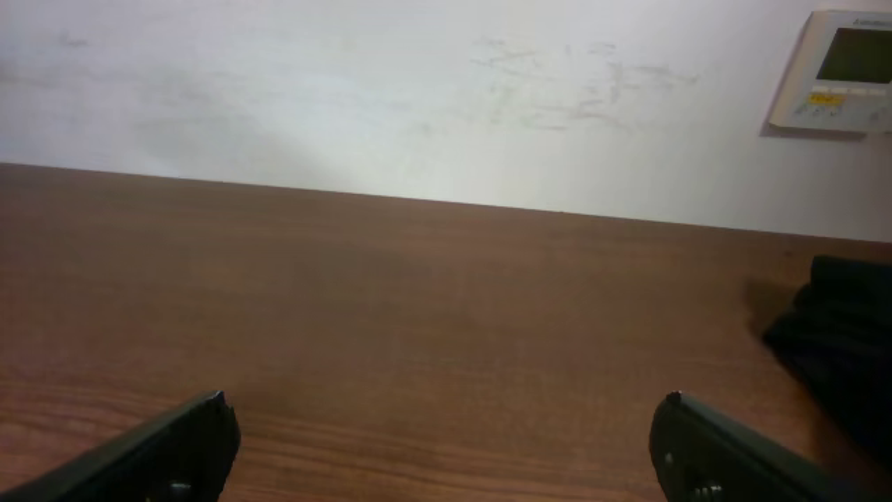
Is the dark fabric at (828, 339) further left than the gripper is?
no
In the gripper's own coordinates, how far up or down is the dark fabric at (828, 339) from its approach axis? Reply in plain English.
The gripper's vertical error to the dark fabric at (828, 339), expressed in its own frame, is 141 millimetres down.
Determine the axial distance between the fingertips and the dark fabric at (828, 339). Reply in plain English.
Depth-wise, along the approach, the dark fabric at (828, 339) lies in front of the fingers by 224 millimetres.
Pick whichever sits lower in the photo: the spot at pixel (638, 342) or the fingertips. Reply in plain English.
In the photo, the fingertips appear lower than the spot at pixel (638, 342).
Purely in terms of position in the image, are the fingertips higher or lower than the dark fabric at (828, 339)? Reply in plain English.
The fingertips are lower in the image.
